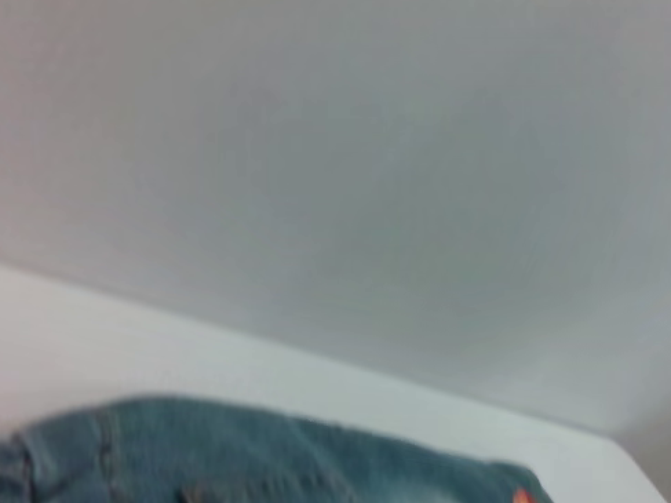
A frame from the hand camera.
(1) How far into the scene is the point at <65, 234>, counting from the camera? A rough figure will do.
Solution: About 45 cm.
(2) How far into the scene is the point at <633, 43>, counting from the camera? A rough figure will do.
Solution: About 50 cm.
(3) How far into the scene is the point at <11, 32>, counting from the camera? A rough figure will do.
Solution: About 36 cm.
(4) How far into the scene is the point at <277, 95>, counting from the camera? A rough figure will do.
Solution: About 43 cm.
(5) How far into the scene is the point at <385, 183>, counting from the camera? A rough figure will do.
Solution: About 50 cm.
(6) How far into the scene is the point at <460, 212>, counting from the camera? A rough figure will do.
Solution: About 55 cm.
